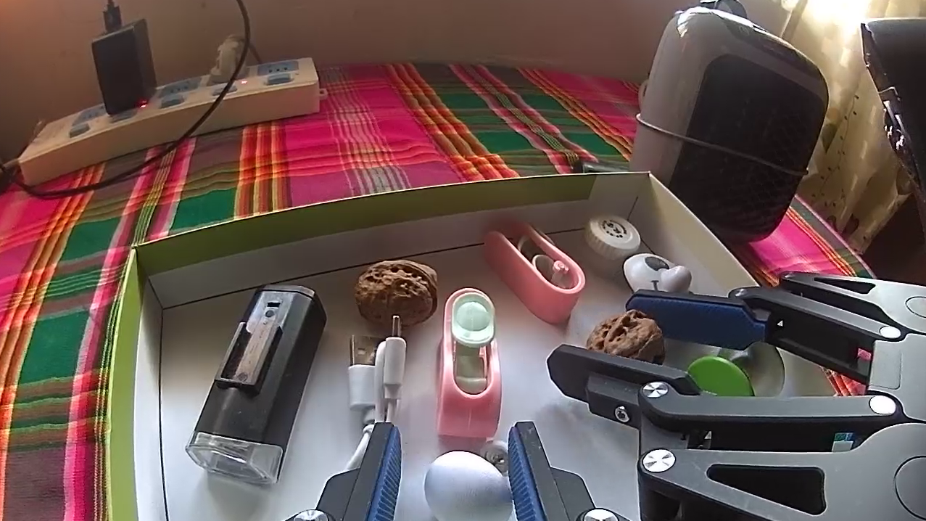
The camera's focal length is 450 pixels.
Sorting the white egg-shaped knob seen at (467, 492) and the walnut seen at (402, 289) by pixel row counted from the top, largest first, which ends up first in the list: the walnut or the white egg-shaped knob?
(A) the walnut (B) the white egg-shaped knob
(B)
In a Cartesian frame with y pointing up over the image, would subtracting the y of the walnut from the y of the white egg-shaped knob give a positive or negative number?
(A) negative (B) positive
(A)
